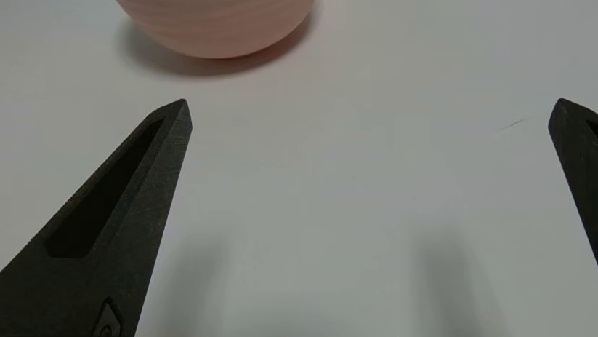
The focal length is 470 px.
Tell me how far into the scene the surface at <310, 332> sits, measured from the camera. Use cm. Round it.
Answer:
about 19 centimetres
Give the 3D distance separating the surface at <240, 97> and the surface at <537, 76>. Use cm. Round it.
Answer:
about 18 centimetres
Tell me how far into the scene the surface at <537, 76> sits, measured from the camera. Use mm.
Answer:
about 275 millimetres
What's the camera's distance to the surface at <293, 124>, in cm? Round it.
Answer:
about 28 centimetres
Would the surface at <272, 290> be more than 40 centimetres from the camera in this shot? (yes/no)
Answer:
no
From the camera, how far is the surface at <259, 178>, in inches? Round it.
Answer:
about 10 inches
